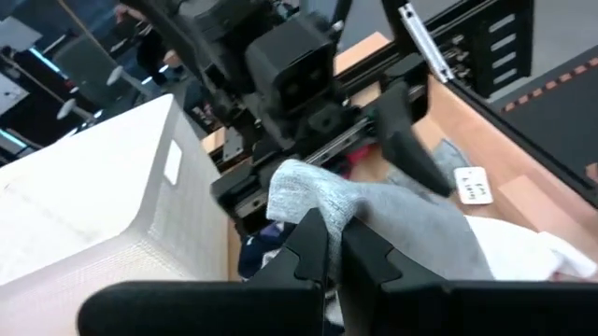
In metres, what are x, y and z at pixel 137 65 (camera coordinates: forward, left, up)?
(3.175, 1.735, 1.110)

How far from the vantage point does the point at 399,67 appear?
8.69 inches

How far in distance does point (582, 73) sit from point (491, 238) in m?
1.541

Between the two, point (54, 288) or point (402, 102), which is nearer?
point (402, 102)

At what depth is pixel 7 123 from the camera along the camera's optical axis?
3305mm

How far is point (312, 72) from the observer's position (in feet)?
0.655

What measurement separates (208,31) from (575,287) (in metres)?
0.238

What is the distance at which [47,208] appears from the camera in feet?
1.890

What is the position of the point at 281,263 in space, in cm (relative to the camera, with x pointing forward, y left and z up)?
(6.6, 0.4, -2.0)

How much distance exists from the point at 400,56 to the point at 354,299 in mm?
609

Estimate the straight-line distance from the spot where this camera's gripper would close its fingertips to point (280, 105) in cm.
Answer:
12.0

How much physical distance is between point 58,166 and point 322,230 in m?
0.639

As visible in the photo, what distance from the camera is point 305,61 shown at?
18.8cm

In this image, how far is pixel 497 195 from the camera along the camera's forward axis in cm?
35.4

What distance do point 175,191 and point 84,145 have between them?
251 mm

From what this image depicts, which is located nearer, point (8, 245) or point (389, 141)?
point (389, 141)

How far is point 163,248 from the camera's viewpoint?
0.350 m

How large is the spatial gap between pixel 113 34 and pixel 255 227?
3.634 m

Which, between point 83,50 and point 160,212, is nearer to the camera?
point 160,212

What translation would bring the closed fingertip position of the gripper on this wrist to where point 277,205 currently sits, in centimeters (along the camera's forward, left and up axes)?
(0.9, 1.9, 0.5)

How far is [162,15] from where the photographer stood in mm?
339

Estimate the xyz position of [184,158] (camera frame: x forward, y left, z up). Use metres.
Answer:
(0.466, 0.181, 0.019)

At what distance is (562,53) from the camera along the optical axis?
1.417 metres

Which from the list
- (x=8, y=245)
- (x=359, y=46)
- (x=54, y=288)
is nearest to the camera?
(x=54, y=288)

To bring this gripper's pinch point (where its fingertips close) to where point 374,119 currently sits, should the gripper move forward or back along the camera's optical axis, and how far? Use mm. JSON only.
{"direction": "forward", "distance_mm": 113}

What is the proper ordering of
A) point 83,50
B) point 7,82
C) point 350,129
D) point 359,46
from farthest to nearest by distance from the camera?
point 7,82 > point 83,50 > point 359,46 > point 350,129

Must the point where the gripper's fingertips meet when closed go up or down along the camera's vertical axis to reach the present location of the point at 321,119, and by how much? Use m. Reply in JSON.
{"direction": "up", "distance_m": 0.057}
